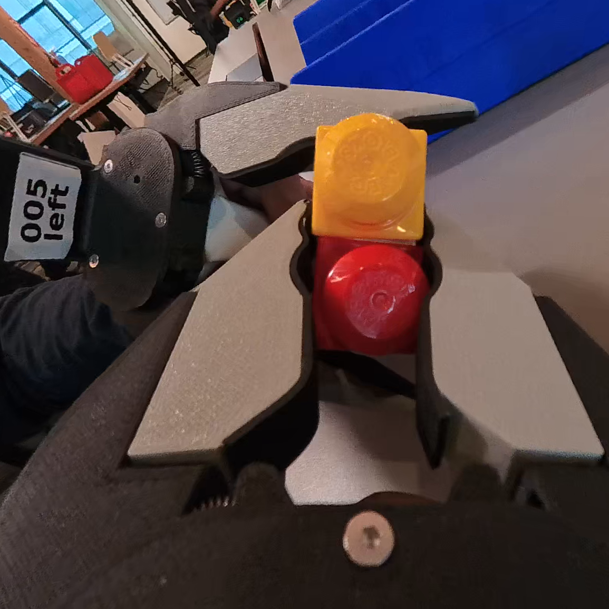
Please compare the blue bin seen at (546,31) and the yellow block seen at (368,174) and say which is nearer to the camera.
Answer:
the yellow block
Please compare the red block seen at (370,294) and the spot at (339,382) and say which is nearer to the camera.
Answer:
the red block seen at (370,294)
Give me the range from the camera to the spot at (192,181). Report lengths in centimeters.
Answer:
16.5 centimeters
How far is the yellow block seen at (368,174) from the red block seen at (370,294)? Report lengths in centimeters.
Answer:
2.8 centimeters
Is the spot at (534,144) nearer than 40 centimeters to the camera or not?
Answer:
yep
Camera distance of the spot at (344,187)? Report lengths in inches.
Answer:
3.8 inches
